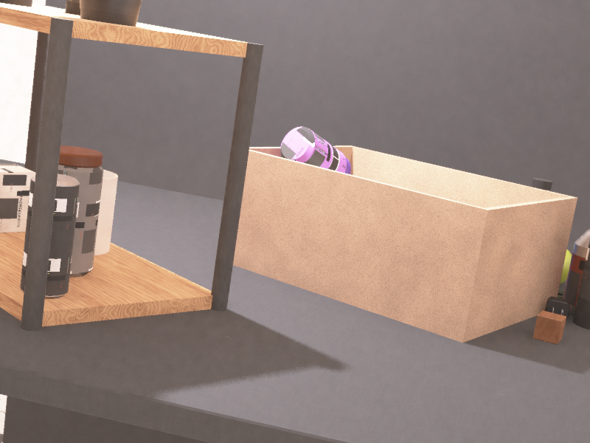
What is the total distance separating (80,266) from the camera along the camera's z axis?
120.6 cm

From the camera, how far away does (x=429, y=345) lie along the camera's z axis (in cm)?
121.4

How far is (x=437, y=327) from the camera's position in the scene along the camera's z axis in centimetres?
126.4

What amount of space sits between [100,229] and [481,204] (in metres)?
0.58

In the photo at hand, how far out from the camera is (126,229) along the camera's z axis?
1581 millimetres

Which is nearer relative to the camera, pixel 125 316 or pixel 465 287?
pixel 125 316

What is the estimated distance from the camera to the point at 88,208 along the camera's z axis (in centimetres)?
119.4

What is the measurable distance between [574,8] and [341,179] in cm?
83.4

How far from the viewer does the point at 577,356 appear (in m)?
1.26

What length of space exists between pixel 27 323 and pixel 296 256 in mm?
445

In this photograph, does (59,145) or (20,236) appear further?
(20,236)

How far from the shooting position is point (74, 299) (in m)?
1.12

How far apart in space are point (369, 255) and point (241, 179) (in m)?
0.23

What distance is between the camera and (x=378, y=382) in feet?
3.46

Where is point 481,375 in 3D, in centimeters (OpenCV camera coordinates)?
(21.2, 17.4, 113.0)

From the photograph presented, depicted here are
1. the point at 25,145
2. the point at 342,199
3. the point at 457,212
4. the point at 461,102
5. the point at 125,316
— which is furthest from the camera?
the point at 25,145

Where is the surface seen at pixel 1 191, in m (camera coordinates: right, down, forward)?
(-0.398, -0.041, 1.354)
